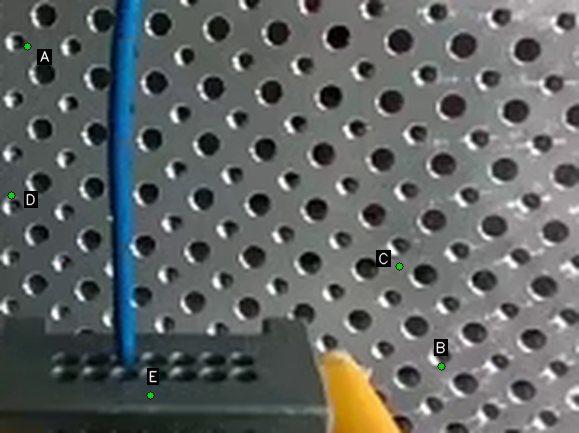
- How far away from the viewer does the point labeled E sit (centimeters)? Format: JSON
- {"answer_cm": 11.4}
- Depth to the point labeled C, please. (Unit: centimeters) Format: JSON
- {"answer_cm": 35.5}
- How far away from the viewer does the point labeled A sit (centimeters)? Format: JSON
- {"answer_cm": 33.2}
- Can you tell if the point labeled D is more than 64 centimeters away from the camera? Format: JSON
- {"answer": false}
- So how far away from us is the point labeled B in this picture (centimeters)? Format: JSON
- {"answer_cm": 36.5}
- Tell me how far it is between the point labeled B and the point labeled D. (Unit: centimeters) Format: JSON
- {"answer_cm": 16.9}
